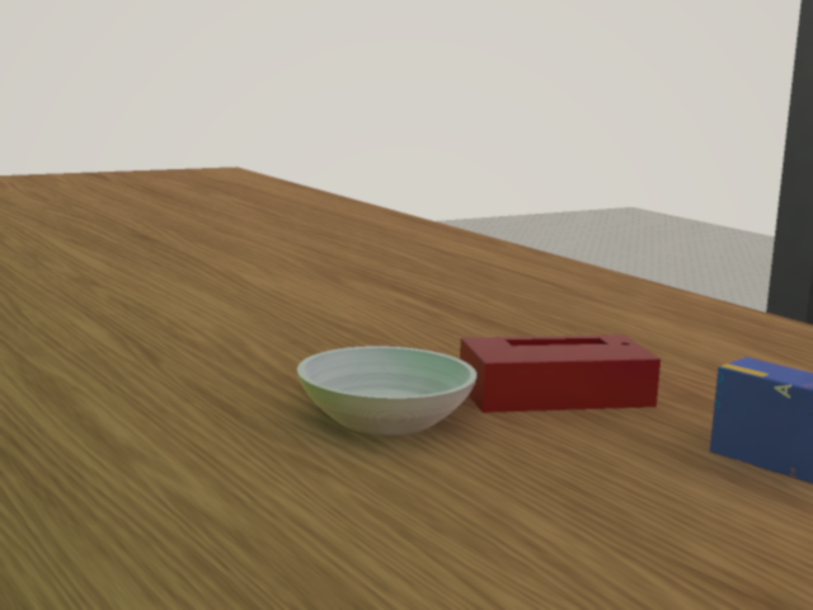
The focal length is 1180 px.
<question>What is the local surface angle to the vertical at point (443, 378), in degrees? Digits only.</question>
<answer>35</answer>
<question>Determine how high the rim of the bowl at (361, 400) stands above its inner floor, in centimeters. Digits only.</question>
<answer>2</answer>
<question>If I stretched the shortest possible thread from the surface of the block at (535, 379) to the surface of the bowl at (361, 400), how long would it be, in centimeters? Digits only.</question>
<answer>1</answer>
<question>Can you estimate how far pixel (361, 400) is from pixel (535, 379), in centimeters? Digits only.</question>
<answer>13</answer>
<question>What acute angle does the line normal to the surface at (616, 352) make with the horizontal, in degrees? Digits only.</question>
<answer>90</answer>
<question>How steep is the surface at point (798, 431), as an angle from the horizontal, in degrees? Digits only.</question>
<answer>90</answer>
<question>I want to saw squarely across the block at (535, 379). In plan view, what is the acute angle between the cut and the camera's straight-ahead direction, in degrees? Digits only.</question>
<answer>12</answer>
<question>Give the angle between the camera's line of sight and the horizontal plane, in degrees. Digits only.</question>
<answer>13</answer>
